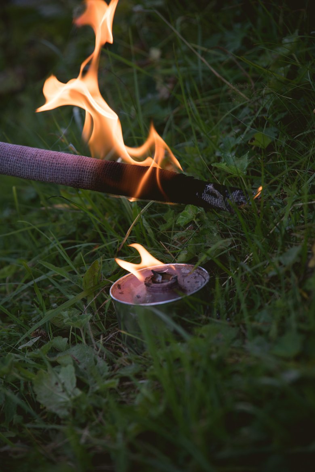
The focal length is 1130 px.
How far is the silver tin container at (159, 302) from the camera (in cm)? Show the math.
Endpoints: (120, 331), (208, 272)
Real size ≈ 9.7 cm
Apparent size = √((208 − 120)² + (331 − 272)²) = 106 px
Depth = focal length × real size / apparent size = 1130 × 9.7 / 106 = 103.4 cm
